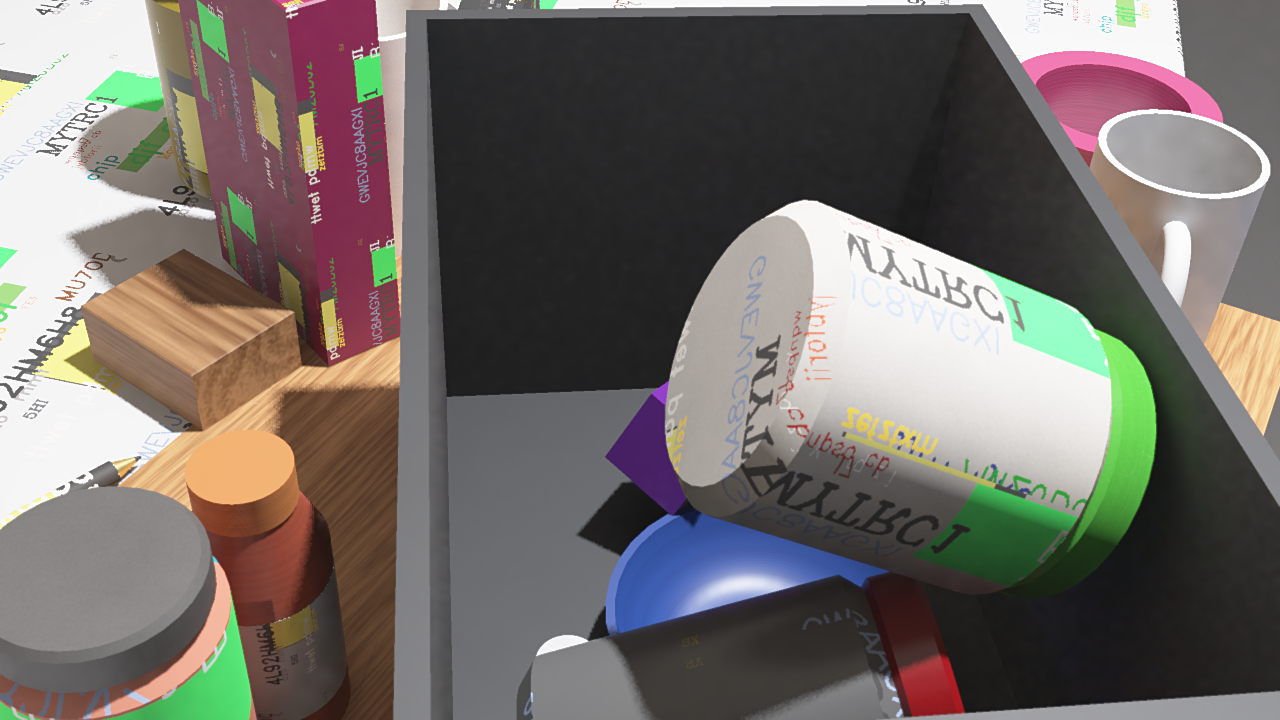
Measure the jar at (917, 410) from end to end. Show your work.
Actual size ≈ 12.4 cm
Edge pixels: (682, 332), (1146, 486)
Size in the image = sqrt((1146 - 682)^2 + (486 - 332)^2) = 489 px
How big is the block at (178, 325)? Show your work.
Actual size ≈ 7.5 cm
Edge pixels: (117, 286), (270, 385)
Size in the image = sqrt((270 - 117)^2 + (385 - 286)^2) = 182 px
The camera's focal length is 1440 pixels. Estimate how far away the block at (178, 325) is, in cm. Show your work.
Distance from the camera = focal length * actual size / size in the image = 1440 * 7.5 / 182 = 59.3 cm
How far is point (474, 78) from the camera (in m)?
0.494
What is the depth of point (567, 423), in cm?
57.6
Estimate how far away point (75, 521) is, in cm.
36.7
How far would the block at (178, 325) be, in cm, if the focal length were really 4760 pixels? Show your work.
Distance from the camera = focal length * actual size / size in the image = 4760 * 7.5 / 182 = 196.2 cm
